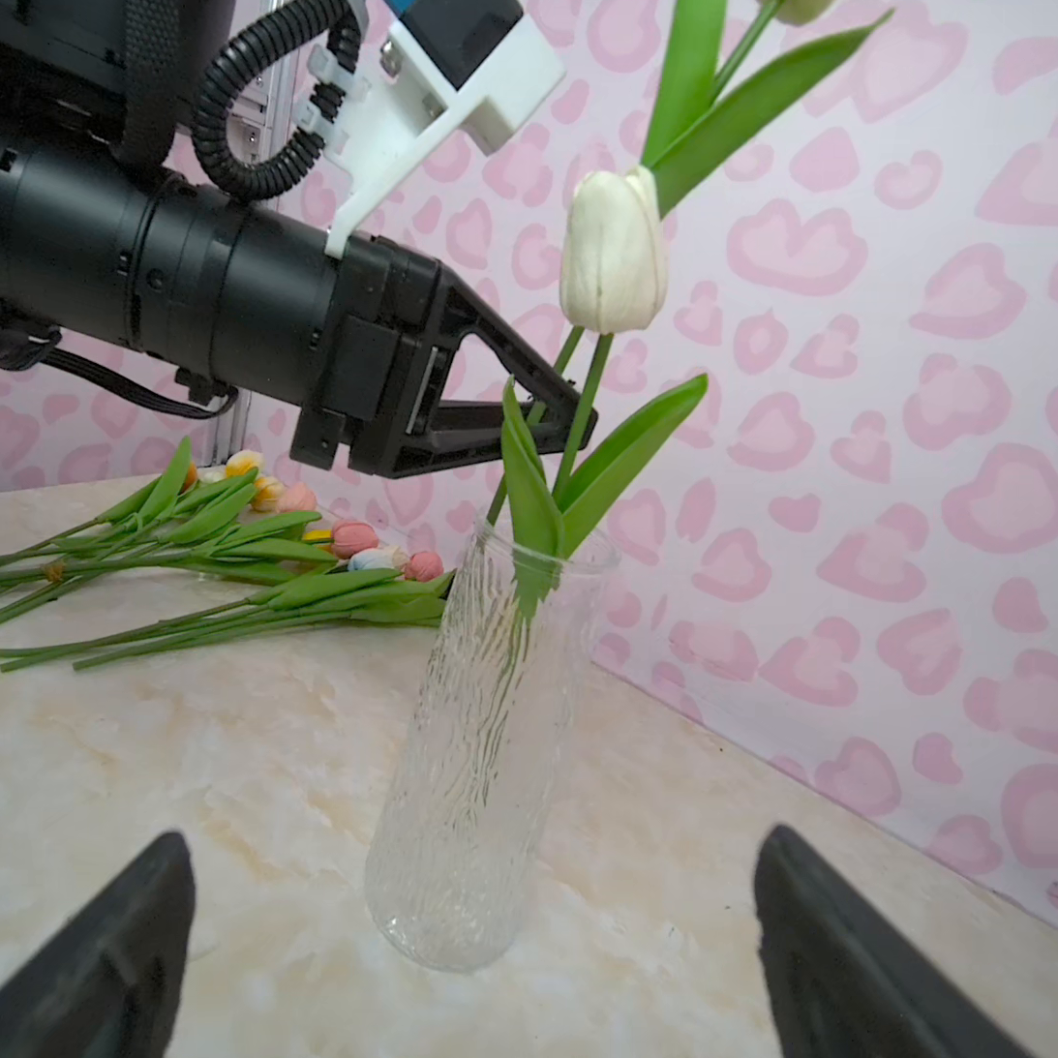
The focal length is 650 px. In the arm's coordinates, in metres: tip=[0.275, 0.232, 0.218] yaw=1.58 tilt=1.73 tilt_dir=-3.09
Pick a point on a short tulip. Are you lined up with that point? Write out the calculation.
Short tulip: pixel (613, 248)
Going straight down, the gripper lands: below the image
Error right in the image ≈ 0.024 m
Error up in the image ≈ 0.137 m
Image right, in the arm's axes = (cos(yaw), sin(yaw)) = (cos(1.58), sin(1.58)) = (-0.009, 1.000)
Image up, in the arm's axes = (-sin(yaw), cos(yaw)) = (-1.000, -0.009)
Move = error right · image right + error up · image up = 0.024 · (-0.009, 1.000) + 0.137 · (-1.000, -0.009) = (-0.137, 0.023) m
New position = tip + move = (0.275, 0.232) + (-0.137, 0.023) = (0.138, 0.255) m
Distance to move = √((-0.137)² + 0.023²) = 0.139 m
Lined up (within 0.02 m)? 0.139 ≥ 0.02, so no
